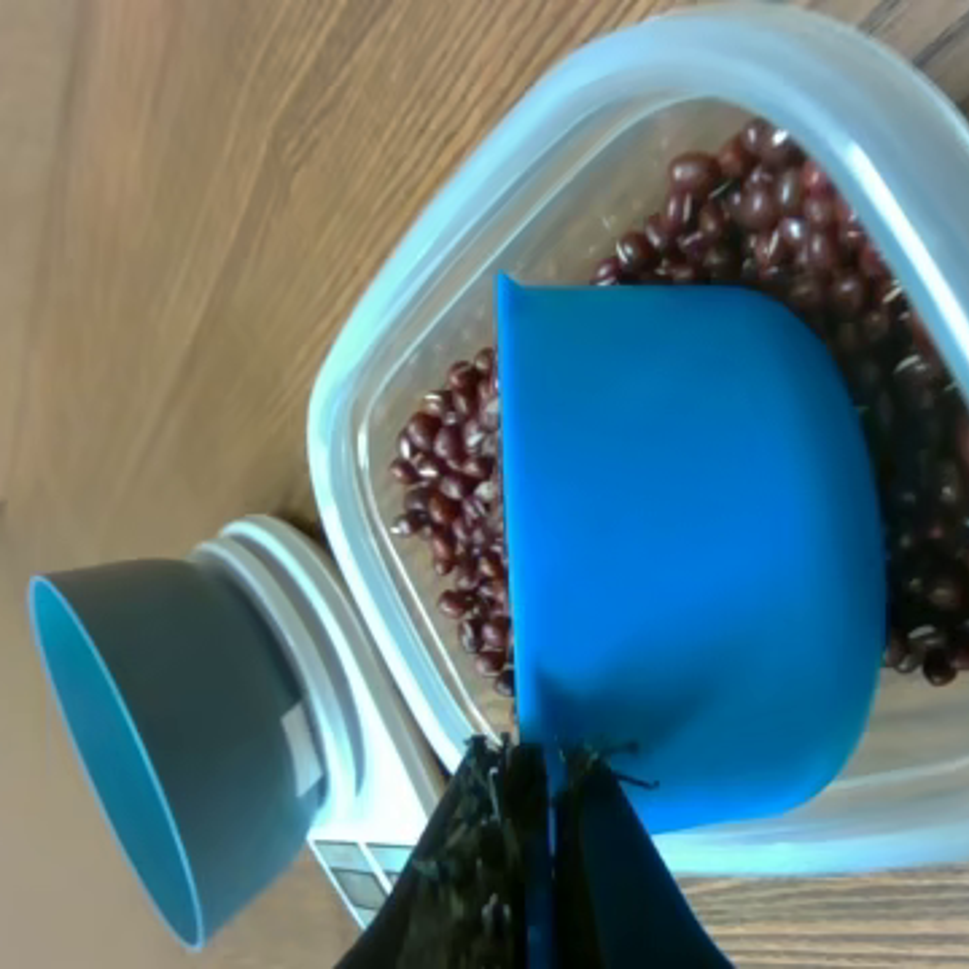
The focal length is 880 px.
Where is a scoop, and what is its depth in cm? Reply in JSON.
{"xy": [695, 553], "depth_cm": 10.9}
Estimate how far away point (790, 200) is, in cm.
13.1
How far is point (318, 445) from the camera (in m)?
0.191
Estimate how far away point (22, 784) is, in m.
1.012
